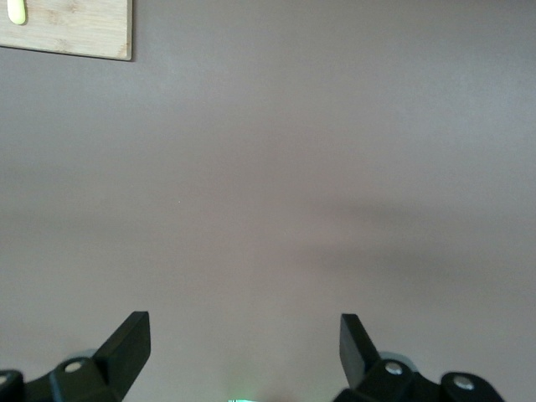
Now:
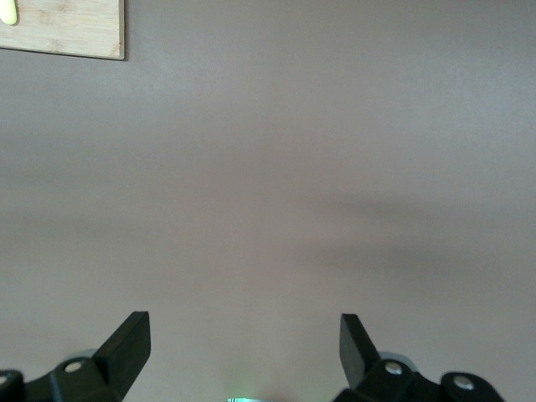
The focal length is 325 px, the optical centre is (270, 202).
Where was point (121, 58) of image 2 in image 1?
[128, 58]
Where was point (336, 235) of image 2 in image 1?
[339, 238]
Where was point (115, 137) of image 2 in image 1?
[121, 137]
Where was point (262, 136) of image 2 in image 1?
[267, 137]
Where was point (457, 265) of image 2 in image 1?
[460, 268]
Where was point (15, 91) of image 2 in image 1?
[22, 90]
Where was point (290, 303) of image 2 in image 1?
[292, 305]
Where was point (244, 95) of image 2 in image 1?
[250, 97]
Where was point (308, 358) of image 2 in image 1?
[310, 360]
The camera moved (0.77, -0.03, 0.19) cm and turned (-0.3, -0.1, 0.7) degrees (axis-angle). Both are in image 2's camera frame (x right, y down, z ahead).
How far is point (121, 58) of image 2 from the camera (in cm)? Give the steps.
In image 1: (128, 58)
Lens distortion: small
With the camera's turn undone = (128, 58) rotated by (0.3, 0.1, -0.7) degrees = (127, 58)
Disparity in x = 127 - 121 = 6 px, too small to triangulate
Depth ≈ 50.1 cm
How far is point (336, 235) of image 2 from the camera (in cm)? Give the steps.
In image 1: (339, 238)
Lens distortion: small
With the camera's turn undone = (339, 238) rotated by (0.3, 0.1, -0.7) degrees = (340, 235)
Disparity in x = 340 - 336 = 4 px, too small to triangulate
Depth ≈ 57.4 cm
